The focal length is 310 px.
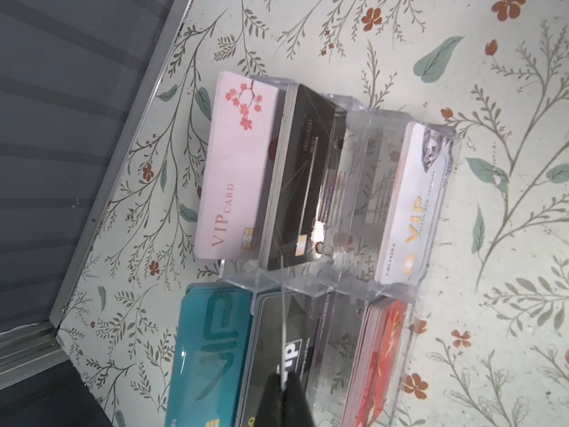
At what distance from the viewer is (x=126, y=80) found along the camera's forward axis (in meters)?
0.339

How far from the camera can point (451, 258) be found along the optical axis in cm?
20.9

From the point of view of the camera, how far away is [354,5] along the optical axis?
22.8 cm

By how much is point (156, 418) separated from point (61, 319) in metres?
0.184

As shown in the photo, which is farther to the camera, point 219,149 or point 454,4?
point 454,4

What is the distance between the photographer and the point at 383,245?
17.7cm

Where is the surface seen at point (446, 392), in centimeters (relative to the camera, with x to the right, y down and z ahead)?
(10.9, 11.3, 21.4)

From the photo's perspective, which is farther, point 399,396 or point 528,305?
point 399,396

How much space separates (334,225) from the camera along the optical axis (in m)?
0.239

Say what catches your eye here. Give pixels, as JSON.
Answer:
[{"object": "clear acrylic tiered rack", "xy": [341, 279]}]

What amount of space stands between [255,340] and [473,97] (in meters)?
0.191

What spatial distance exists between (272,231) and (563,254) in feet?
0.564

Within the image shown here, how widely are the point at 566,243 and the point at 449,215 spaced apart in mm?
62

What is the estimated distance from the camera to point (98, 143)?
0.355 metres

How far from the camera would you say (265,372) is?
16.9 centimetres

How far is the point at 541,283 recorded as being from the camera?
0.621 feet

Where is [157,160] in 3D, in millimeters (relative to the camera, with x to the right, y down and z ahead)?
(-129, -50, 317)
